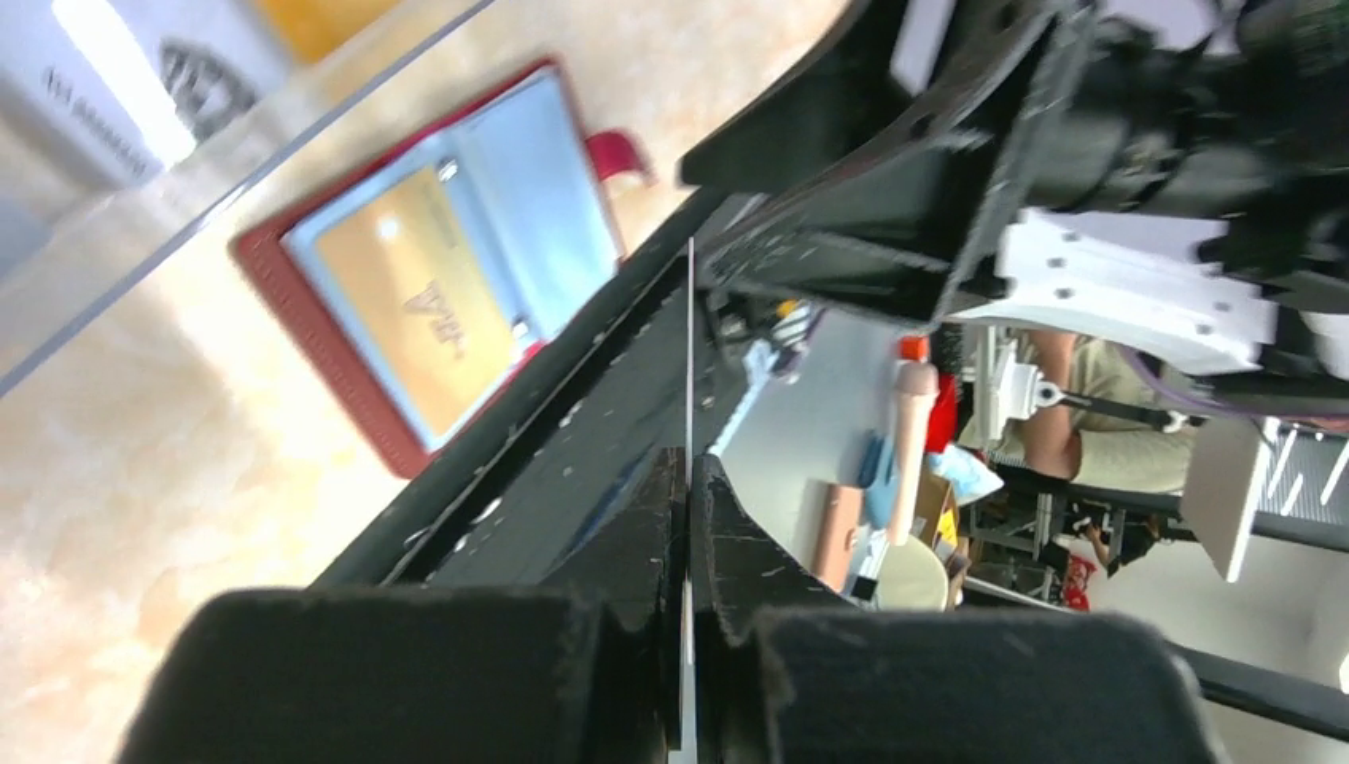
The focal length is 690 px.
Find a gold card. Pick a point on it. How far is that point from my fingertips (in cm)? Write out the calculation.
Where the fingertips would meet: at (686, 471), depth ~ 14.9 cm
Gold card: at (395, 253), depth ~ 23.5 cm
Forward = object depth - fingertip depth = 23.5 - 14.9 = 8.6 cm
Right of the fingertips ~ -10.0 cm
Down from the fingertips ~ -6.3 cm
Total distance = sqrt(forward**2 + right**2 + down**2) = sqrt(8.6**2 + (-10.0)**2 + (-6.3)**2) = 14.6 cm
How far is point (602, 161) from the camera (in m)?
0.324
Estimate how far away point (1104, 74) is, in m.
0.214
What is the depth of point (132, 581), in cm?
19.0
